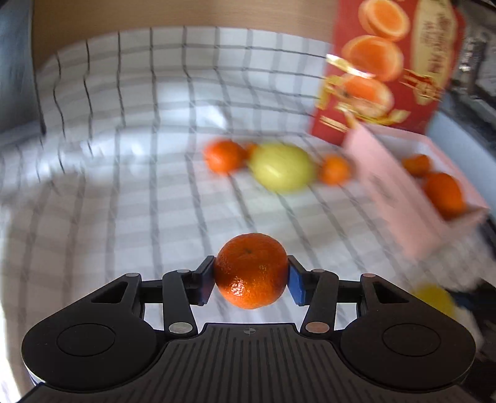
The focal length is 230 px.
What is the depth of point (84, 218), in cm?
20.8
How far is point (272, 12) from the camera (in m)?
0.255
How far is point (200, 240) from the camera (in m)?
0.213
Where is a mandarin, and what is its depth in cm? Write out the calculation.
Location: (250, 270)
Edge pixels: (214, 271), (287, 271)
Span in the image = 287 - 214 = 73 px
True span ~ 4.2 cm
Depth = focal length * true span / span in the image = 230 * 4.2 / 73 = 13.2 cm
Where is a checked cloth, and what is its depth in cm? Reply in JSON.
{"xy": [124, 201], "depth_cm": 23.2}
